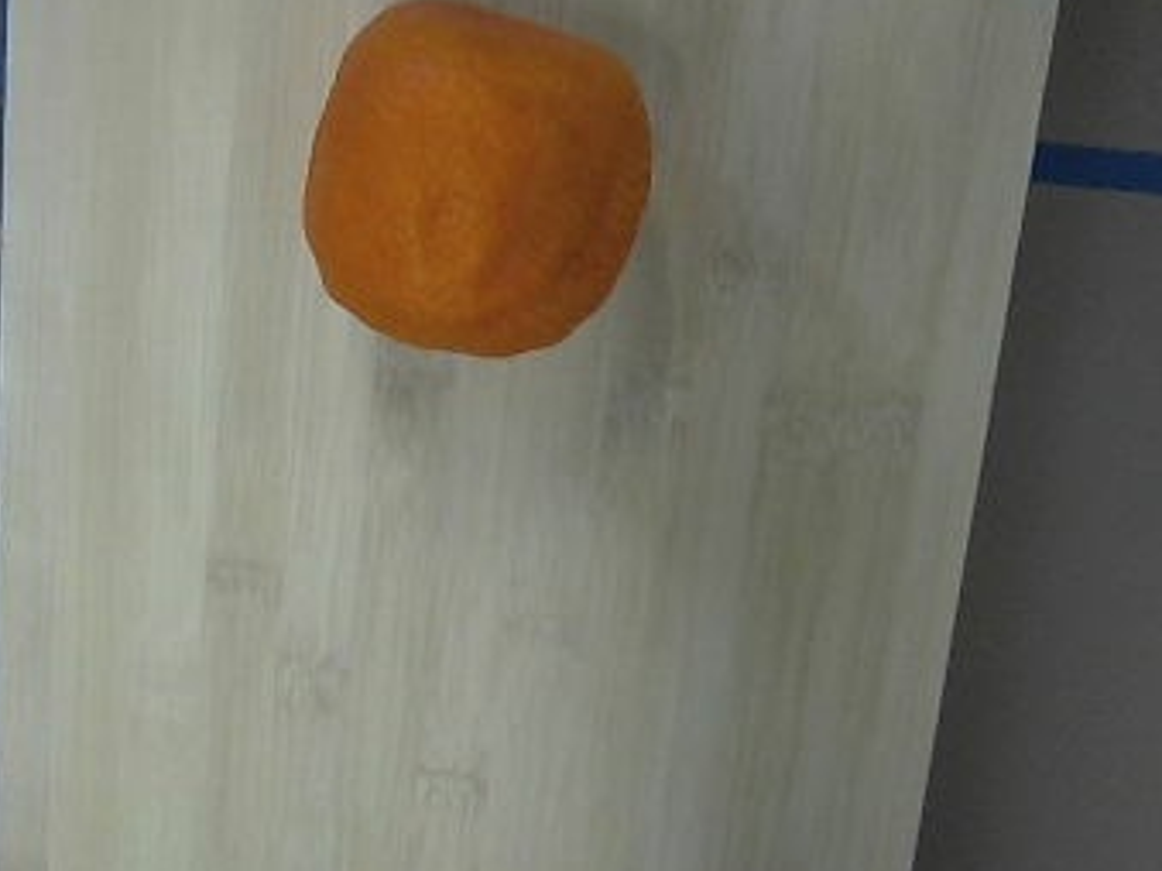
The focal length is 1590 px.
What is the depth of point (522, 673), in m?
0.414
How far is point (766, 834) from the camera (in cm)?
42.5
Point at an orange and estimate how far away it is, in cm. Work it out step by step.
Position in the image: (478, 173)
Edges: (430, 349), (521, 22)
Size in the image = √((521 − 430)² + (349 − 22)²) = 339 px
Actual size ≈ 7.1 cm
Depth = focal length × actual size ÷ size in the image = 1590 × 7.1 ÷ 339 = 33.3 cm
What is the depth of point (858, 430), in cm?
39.8
